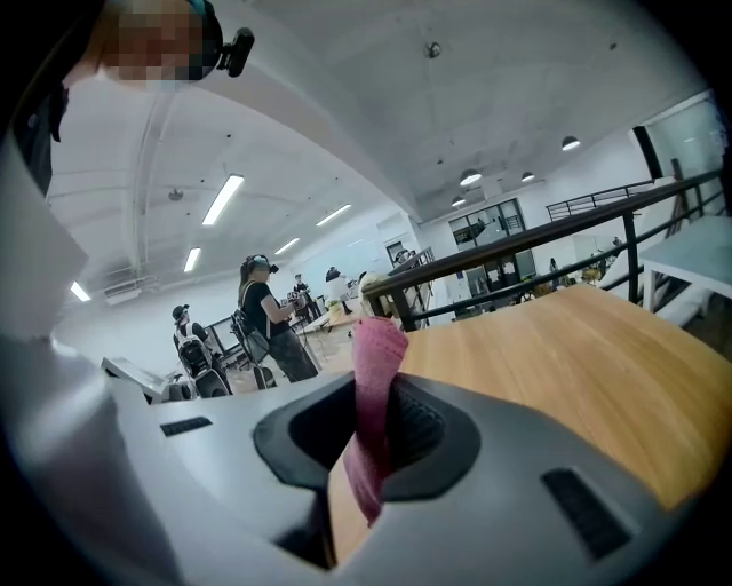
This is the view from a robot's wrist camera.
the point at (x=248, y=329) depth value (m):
1.19
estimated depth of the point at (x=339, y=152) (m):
1.33
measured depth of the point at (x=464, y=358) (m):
0.46
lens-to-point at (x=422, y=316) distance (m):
0.87
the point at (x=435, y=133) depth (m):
2.75
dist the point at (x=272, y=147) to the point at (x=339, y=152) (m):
2.08
